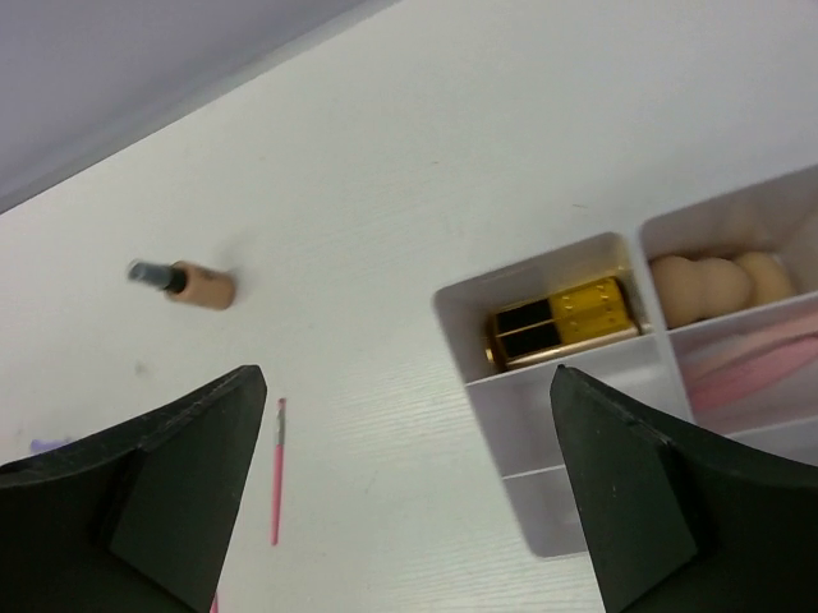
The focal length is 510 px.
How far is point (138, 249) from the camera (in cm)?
52.9
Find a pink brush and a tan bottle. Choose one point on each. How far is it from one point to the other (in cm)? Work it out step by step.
Pink brush: pixel (283, 401), depth ≈ 42.9 cm
Tan bottle: pixel (185, 281), depth ≈ 42.3 cm
Gap across the image ≈ 13.0 cm
Depth gap = 42.9 − 42.3 = 0.6 cm
Total distance = √(gap across the image² + depth gap²) = √(13.0² + 0.6²) = 13.0 cm
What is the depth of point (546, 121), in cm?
37.8
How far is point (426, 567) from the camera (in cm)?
36.0
